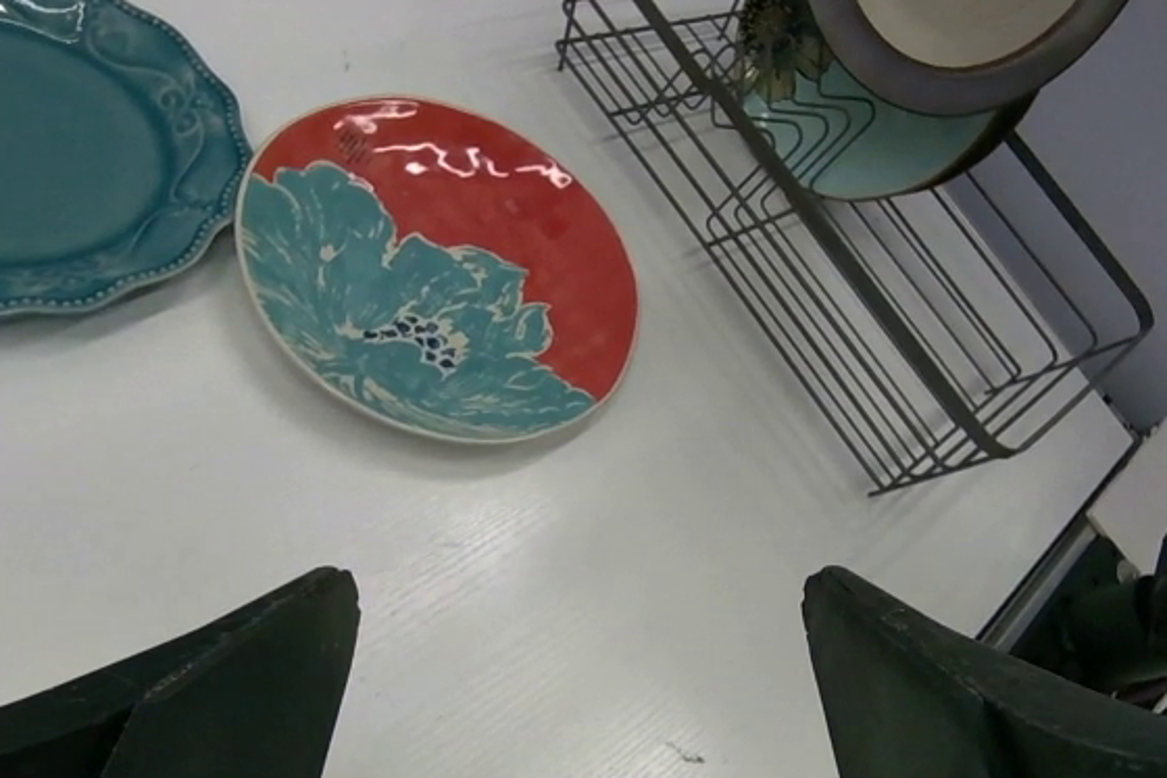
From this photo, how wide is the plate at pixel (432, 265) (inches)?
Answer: 8.2
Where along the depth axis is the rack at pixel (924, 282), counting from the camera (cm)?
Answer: 64.2
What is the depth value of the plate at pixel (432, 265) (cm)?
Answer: 43.4
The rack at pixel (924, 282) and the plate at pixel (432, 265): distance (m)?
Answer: 0.403
